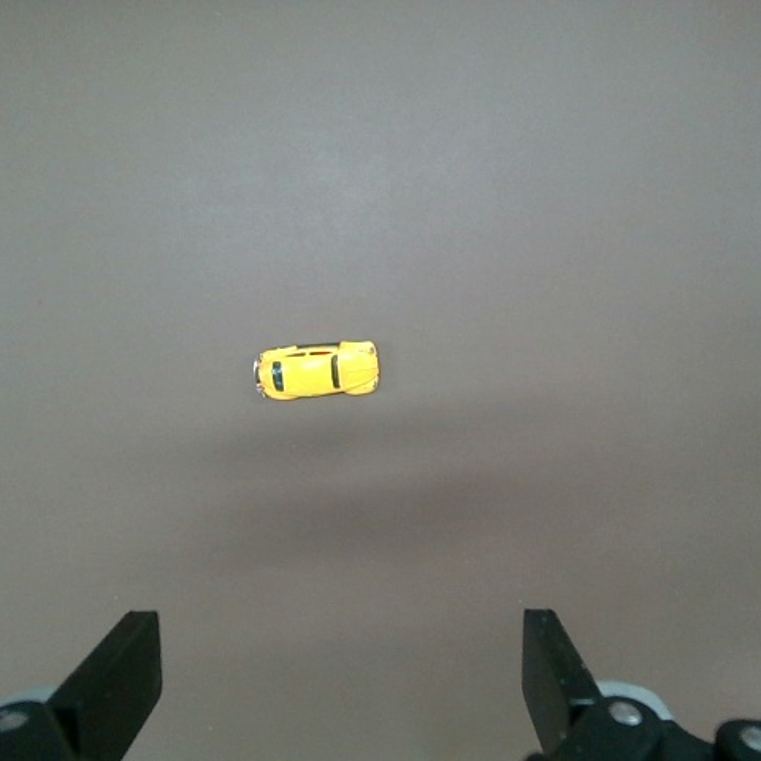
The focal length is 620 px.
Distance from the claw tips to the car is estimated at 38cm.
